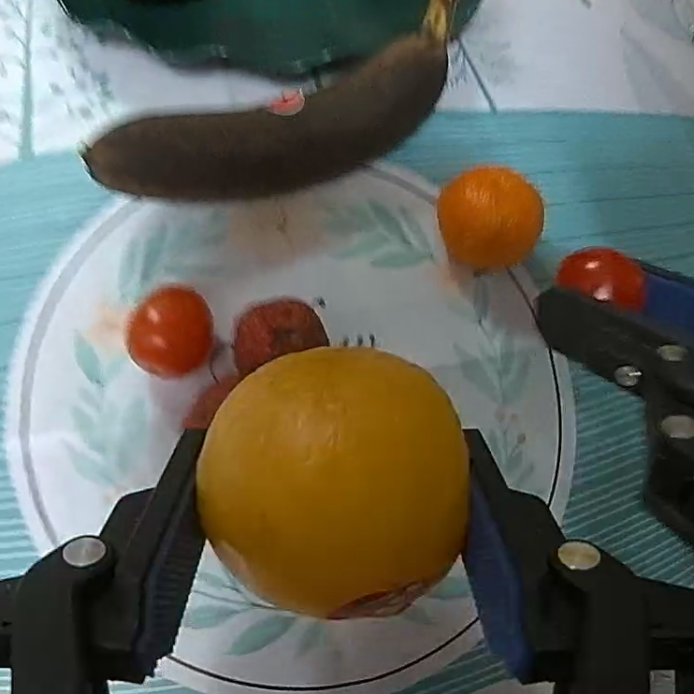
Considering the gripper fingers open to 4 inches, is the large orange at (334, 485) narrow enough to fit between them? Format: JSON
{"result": true}
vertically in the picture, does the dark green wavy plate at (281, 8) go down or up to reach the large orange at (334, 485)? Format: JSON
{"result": "down"}
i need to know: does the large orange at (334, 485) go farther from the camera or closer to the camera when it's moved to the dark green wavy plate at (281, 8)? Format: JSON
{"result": "farther"}
